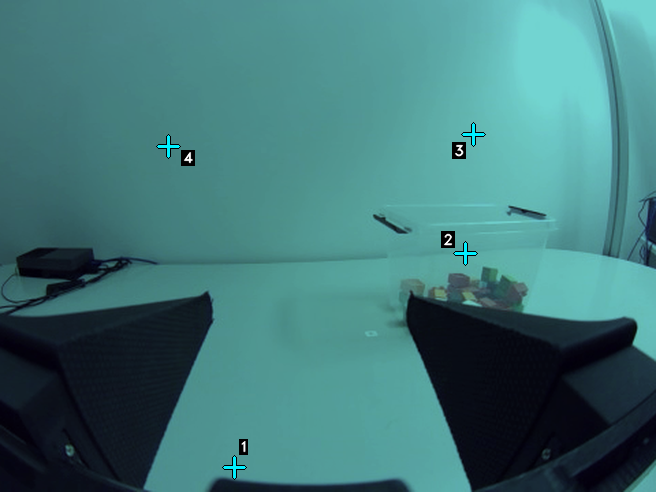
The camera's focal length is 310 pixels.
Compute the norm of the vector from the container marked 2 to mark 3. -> 57.3 cm
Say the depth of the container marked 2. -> 40.2 cm
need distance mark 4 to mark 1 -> 72.8 cm
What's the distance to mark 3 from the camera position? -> 80.1 cm
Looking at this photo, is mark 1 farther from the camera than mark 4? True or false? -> False
